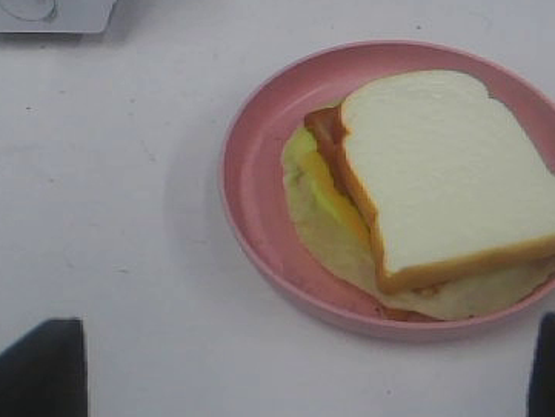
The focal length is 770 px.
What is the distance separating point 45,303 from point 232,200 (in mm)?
112

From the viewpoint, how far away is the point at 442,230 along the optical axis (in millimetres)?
373

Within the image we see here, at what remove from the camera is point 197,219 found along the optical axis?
44.5cm

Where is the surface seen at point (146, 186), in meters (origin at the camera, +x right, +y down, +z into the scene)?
(-0.078, -0.013, 0.461)

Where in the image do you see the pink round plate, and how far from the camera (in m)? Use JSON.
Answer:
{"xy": [262, 216], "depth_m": 0.437}

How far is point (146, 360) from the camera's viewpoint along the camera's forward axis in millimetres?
392

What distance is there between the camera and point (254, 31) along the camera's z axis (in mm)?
549

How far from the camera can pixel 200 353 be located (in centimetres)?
39.3

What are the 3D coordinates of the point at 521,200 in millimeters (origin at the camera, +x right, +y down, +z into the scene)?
(123, -4, 383)

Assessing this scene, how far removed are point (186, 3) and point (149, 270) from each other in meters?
0.234

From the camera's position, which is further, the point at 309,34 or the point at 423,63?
the point at 309,34

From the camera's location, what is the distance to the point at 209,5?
1.862ft

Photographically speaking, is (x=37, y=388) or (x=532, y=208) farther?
(x=532, y=208)

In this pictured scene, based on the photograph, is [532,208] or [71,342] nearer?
[71,342]

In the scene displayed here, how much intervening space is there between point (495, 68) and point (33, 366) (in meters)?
0.418

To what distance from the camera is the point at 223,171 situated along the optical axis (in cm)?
42.9

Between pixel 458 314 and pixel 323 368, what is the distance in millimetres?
73

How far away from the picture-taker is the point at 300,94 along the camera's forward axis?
48.1cm
